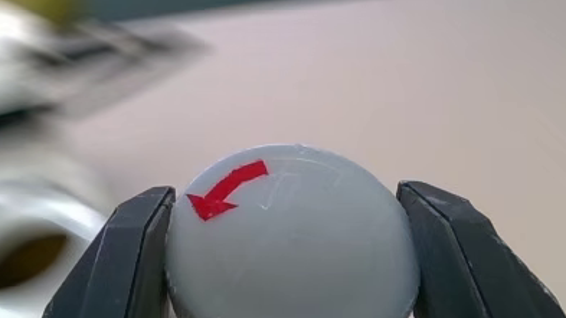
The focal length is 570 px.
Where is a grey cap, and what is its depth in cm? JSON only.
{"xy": [290, 262], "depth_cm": 10.9}
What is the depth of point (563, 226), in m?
0.437
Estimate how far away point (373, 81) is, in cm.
62.5
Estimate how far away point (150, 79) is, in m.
0.625
